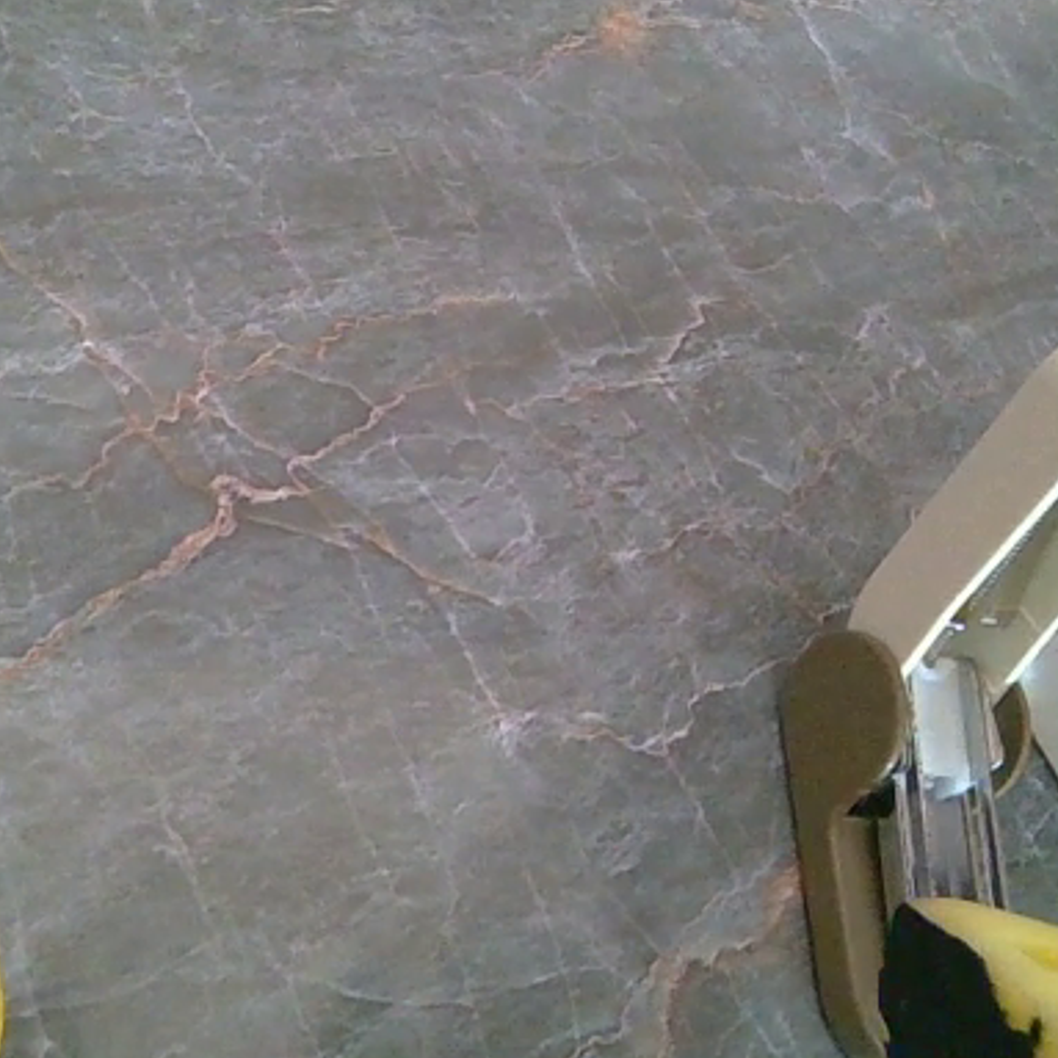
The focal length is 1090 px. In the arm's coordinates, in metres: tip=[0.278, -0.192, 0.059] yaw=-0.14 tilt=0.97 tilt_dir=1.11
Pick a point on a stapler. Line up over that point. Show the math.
Stapler: at (907, 722)
Spot straight below the gripper: (277, 1000)
Error right in the image ≈ 0.085 m
Error up in the image ≈ 0.038 m
Image right, in the arm's axes = (cos(yaw), sin(yaw)) = (cos(-0.14), sin(-0.14)) = (0.990, -0.140)
Image up, in the arm's axes = (-sin(yaw), cos(yaw)) = (0.140, 0.990)
Move = error right × image right + error up × image up = 0.085 × (0.990, -0.140) + 0.038 × (0.140, 0.990) = (0.089, 0.026) m
Target = tip + move = (0.278, -0.192) + (0.089, 0.026) = (0.367, -0.166) m
Distance to move = √(0.089² + 0.026²) = 0.093 m
Already lined up (within 0.02 m)? 0.093 ≥ 0.02, so no
